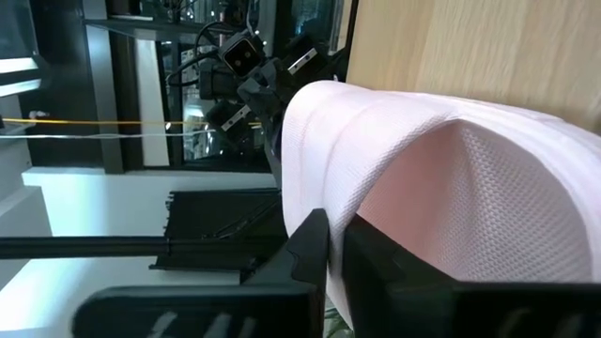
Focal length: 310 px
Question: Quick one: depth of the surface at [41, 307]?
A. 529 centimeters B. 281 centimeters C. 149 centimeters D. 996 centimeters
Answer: B.

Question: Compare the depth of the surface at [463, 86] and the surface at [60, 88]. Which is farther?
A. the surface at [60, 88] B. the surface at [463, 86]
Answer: A.

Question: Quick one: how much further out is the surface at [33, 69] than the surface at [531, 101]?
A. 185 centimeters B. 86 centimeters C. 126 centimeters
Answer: A.

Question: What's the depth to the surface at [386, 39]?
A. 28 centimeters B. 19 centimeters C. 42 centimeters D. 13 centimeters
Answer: B.

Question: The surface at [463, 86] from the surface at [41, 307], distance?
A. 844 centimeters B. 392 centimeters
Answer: B.

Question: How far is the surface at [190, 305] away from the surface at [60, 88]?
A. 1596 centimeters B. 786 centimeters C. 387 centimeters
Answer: C.

